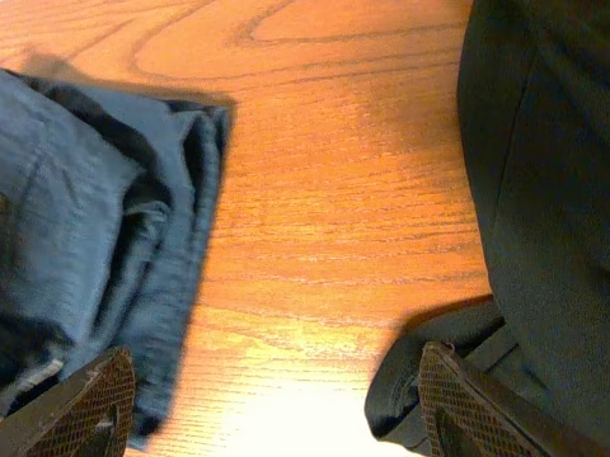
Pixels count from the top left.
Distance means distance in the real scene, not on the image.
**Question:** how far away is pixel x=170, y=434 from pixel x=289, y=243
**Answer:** about 0.163 m

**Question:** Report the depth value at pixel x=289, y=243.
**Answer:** about 0.289 m

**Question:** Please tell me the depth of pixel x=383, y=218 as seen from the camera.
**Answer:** about 0.276 m

